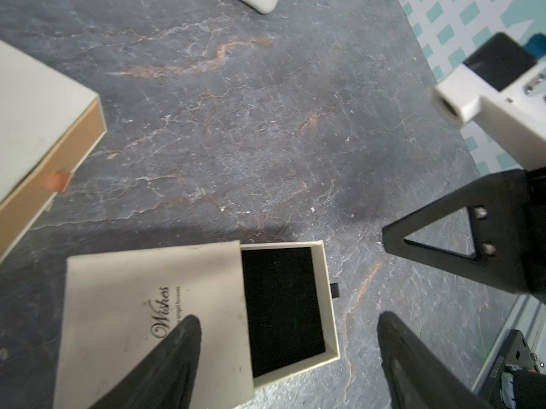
the point at [522, 190] or the point at [398, 99] farther away = The point at [398, 99].
the drawer-style jewelry box near [156, 319] depth from viewpoint = 11.4 centimetres.
the point at [37, 110] camera depth = 11.7 centimetres.
camera range to the point at [132, 282] = 11.5 centimetres.
est. distance the point at [525, 192] to the drawer-style jewelry box near [156, 319] = 21.0 centimetres.
closer to camera (the point at [525, 192] vs the point at [338, 392]) = The point at [525, 192].
Euclidean distance the point at [338, 392] to the point at [118, 208] = 20.4 centimetres.
the point at [118, 208] depth estimate = 15.2 centimetres.
